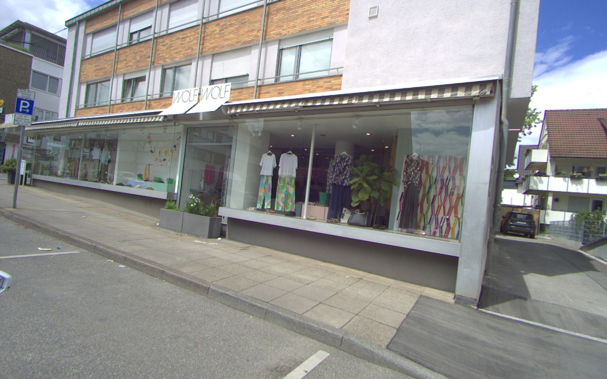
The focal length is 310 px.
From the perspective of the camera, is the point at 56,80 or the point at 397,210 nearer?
the point at 397,210

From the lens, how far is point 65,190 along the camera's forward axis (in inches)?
531

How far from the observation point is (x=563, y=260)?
11.0 m

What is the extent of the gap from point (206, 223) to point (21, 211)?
537 centimetres

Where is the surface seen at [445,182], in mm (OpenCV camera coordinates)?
(2793, -292, 6199)

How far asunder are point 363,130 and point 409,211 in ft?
7.54

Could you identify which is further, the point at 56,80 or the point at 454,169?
the point at 56,80

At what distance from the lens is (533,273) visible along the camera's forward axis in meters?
7.81

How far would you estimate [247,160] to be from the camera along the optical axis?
8.21m

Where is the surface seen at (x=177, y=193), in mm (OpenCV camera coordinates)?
(-3743, -130, 9186)

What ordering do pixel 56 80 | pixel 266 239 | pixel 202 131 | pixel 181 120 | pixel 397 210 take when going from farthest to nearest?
pixel 56 80
pixel 202 131
pixel 181 120
pixel 266 239
pixel 397 210

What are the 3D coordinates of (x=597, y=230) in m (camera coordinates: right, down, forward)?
(13.68, 1.48, 14.61)

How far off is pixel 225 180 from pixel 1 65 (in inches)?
1295

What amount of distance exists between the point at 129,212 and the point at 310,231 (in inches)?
287

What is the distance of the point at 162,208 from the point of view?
954 cm

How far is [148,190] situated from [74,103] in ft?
44.1

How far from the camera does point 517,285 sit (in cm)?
633

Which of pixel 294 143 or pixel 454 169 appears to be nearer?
pixel 454 169

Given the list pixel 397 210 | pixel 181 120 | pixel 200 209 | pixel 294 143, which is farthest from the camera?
pixel 294 143

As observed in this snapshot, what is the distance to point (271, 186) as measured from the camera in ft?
25.6

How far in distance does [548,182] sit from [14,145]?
4837cm

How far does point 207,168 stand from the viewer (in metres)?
9.92

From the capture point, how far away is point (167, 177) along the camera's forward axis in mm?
11201
